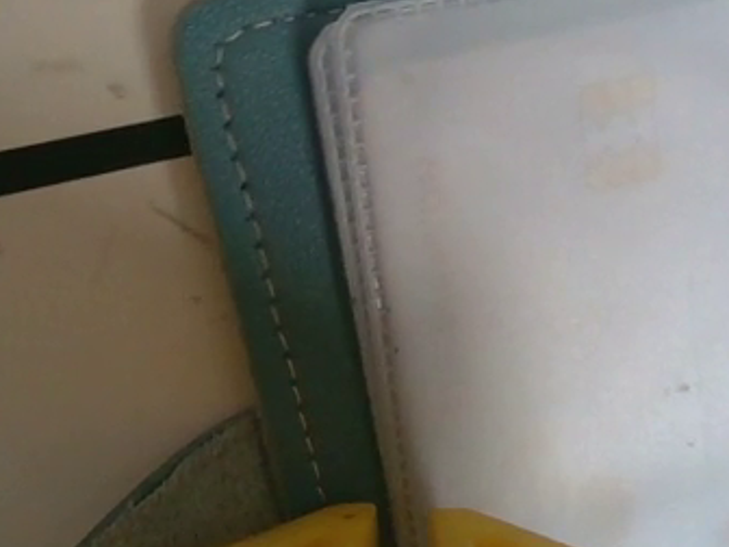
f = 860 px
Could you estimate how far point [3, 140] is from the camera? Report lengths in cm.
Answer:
The camera is 7.7 centimetres from point [3, 140].
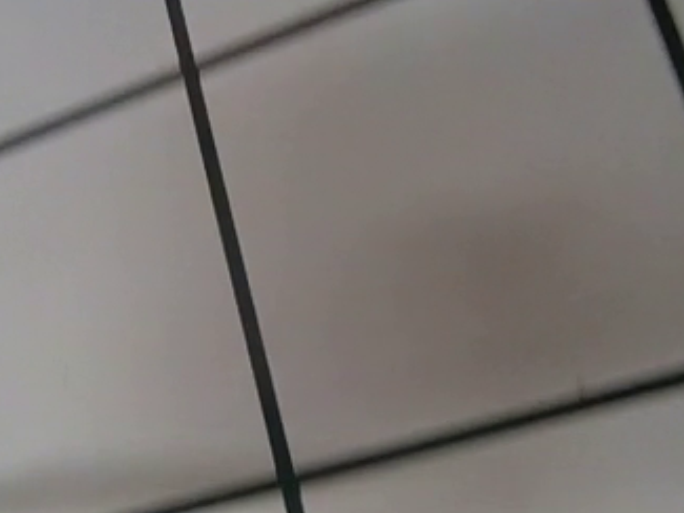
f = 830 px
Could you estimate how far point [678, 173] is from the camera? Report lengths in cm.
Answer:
The camera is 17.3 centimetres from point [678, 173].
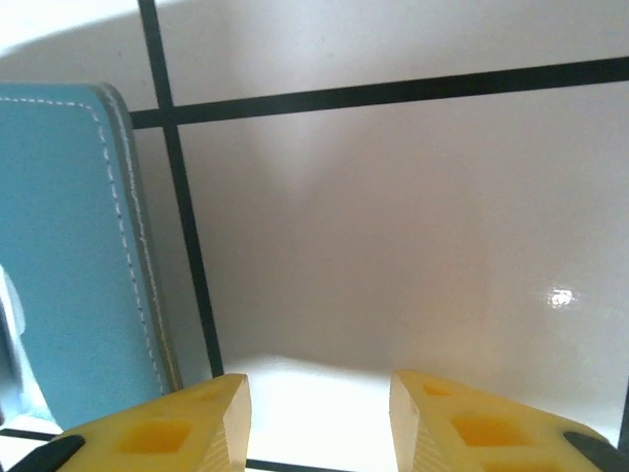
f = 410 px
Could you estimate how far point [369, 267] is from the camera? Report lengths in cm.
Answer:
The camera is 9.2 centimetres from point [369, 267].
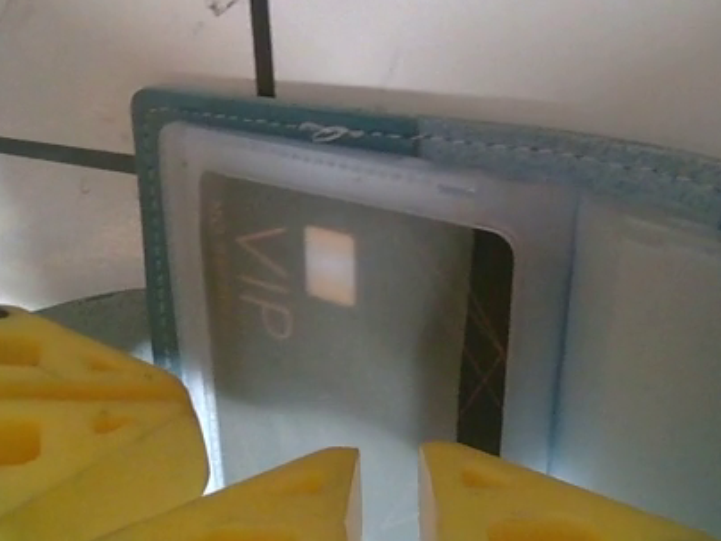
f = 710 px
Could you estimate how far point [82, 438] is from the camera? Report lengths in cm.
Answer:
The camera is 9.5 centimetres from point [82, 438].
